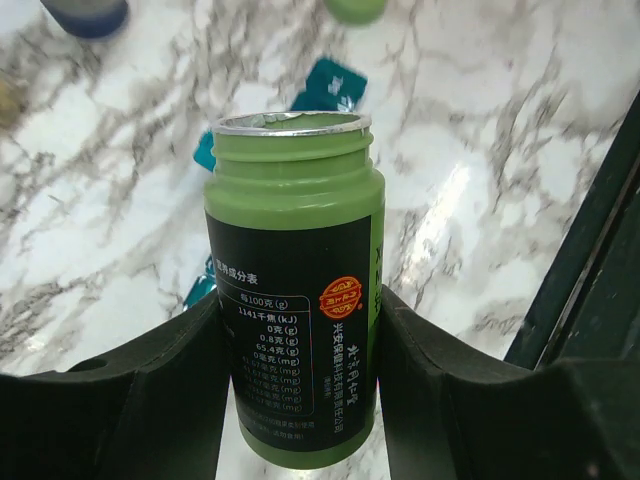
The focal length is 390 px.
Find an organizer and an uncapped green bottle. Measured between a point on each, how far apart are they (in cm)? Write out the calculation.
Organizer: at (330, 85), depth ≈ 27.1 cm
Uncapped green bottle: at (293, 289), depth ≈ 9.6 cm
Gap in the image plane ≈ 12.2 cm
Depth gap = 27.1 - 9.6 = 17.5 cm
Straight-line distance = sqrt(gap in the image plane^2 + depth gap^2) = sqrt(12.2^2 + 17.5^2) = 21.3 cm
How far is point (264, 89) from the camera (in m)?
0.29
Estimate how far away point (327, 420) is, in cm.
11.4
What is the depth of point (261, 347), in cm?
10.5
